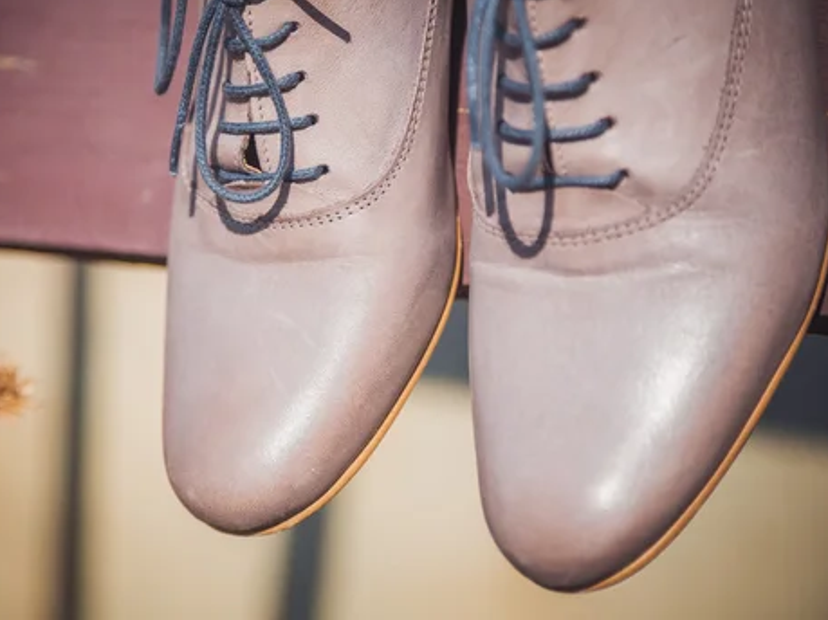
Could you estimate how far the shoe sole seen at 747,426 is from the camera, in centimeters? About 26.7 cm.
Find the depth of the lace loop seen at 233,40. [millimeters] About 310 mm.
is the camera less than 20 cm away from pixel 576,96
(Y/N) N.
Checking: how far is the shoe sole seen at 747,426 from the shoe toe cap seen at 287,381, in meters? About 0.126 m.
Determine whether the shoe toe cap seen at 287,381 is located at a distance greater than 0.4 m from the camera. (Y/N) N.
